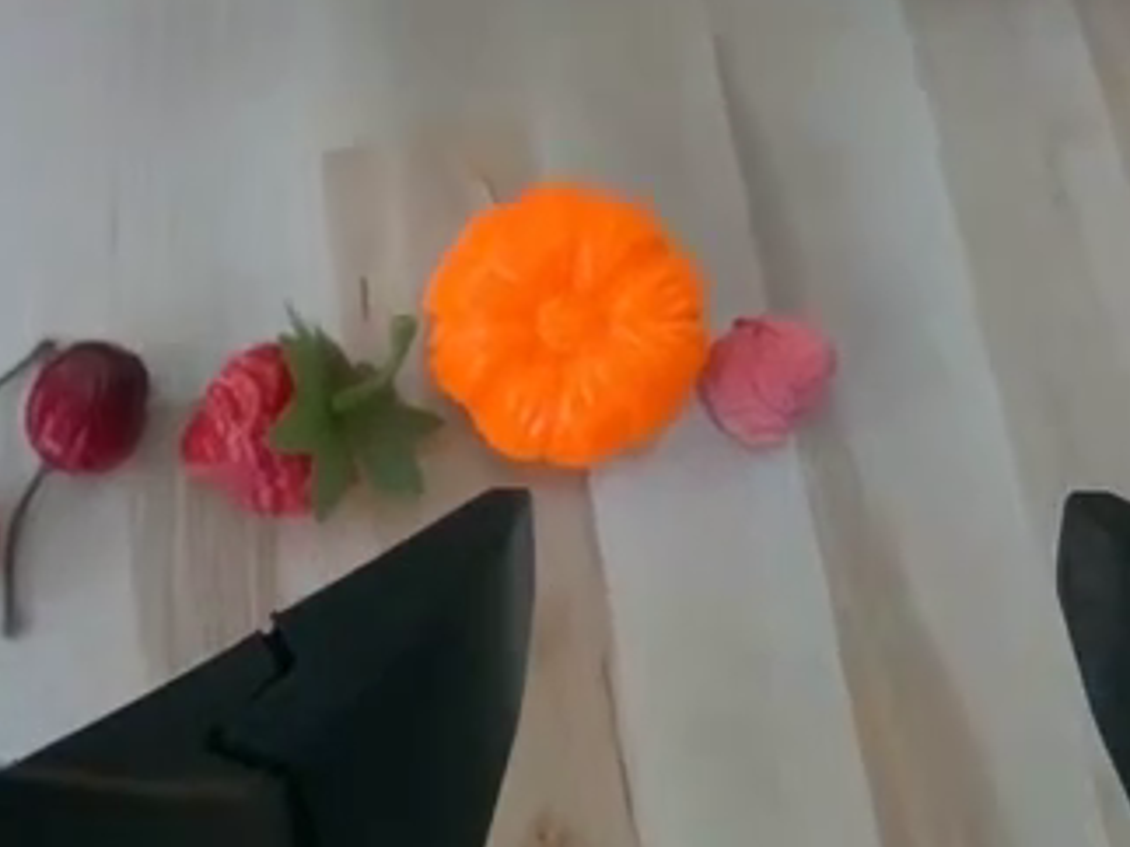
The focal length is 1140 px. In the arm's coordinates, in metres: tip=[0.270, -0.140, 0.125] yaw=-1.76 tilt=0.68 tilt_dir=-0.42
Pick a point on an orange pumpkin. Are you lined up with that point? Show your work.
Orange pumpkin: pixel (568, 288)
Going straight down, the gripper lands at: (644, 621)
Gap right in the image ≈ -0.020 m
Gap up in the image ≈ 0.054 m
Image right, in the arm's axes = (cos(yaw), sin(yaw)) = (cos(-1.76), sin(-1.76)) = (-0.188, -0.982)
Image up, in the arm's axes = (-sin(yaw), cos(yaw)) = (0.982, -0.188)
Move = gap right × image right + gap up × image up = -0.020 × (-0.188, -0.982) + 0.054 × (0.982, -0.188) = (0.057, 0.009) m
Goal = tip + move = (0.270, -0.140) + (0.057, 0.009) = (0.327, -0.131) m
Distance to move = √(0.057² + 0.009²) = 0.058 m
Lined up (within 0.02 m)? 0.058 ≥ 0.02, so no
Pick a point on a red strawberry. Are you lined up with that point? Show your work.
Red strawberry: pixel (264, 474)
Going straight down, the gripper lands at: (644, 621)
Gap right in the image ≈ -0.071 m
Gap up in the image ≈ 0.023 m
Image right, in the arm's axes = (cos(yaw), sin(yaw)) = (cos(-1.76), sin(-1.76)) = (-0.188, -0.982)
Image up, in the arm's axes = (-sin(yaw), cos(yaw)) = (0.982, -0.188)
Move = gap right × image right + gap up × image up = -0.071 × (-0.188, -0.982) + 0.023 × (0.982, -0.188) = (0.036, 0.065) m
Goal = tip + move = (0.270, -0.140) + (0.036, 0.065) = (0.306, -0.075) m
Distance to move = √(0.036² + 0.065²) = 0.074 m
Lined up (within 0.02 m)? 0.074 ≥ 0.02, so no
